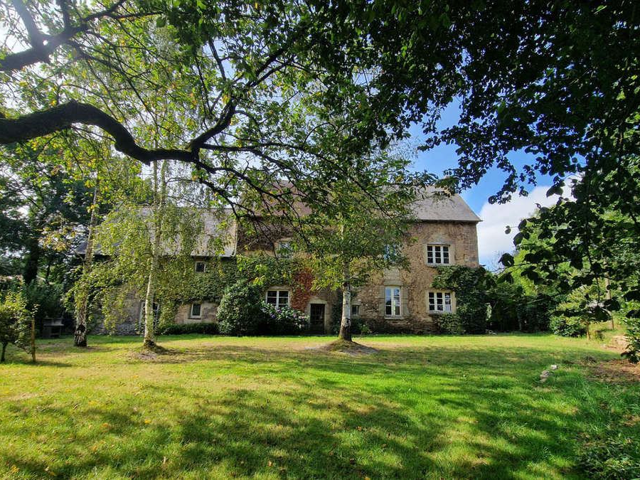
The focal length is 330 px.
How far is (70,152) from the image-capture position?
22.9 feet

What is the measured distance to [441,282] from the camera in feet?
64.8

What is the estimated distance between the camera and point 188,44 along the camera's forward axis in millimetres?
3733

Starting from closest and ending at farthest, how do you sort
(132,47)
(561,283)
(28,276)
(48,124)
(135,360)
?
(561,283) < (48,124) < (132,47) < (135,360) < (28,276)

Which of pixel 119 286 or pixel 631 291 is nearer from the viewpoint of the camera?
pixel 631 291

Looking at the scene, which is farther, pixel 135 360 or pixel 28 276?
pixel 28 276

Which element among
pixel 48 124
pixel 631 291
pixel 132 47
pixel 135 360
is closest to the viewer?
pixel 631 291

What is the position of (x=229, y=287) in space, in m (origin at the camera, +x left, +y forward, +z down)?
(4.81, 17.44, 2.54)

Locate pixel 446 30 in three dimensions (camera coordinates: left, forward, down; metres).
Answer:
(-1.39, 3.60, -2.30)

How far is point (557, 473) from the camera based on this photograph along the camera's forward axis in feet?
10.7

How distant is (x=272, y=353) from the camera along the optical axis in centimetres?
1079

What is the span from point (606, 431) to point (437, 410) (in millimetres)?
2013

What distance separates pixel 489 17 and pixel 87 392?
7.89 meters

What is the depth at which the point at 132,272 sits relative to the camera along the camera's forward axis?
10012 millimetres

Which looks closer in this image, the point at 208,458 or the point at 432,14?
the point at 432,14

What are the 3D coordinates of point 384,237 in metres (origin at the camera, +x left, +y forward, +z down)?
(-2.21, 11.20, -0.07)

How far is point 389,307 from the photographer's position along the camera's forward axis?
2013 cm

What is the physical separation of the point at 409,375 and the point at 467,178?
5.16 metres

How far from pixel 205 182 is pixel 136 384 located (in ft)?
13.3

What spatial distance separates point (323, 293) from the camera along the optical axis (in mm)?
19747

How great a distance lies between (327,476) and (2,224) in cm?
2862

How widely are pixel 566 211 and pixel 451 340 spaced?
1467 centimetres

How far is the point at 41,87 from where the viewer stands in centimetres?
572
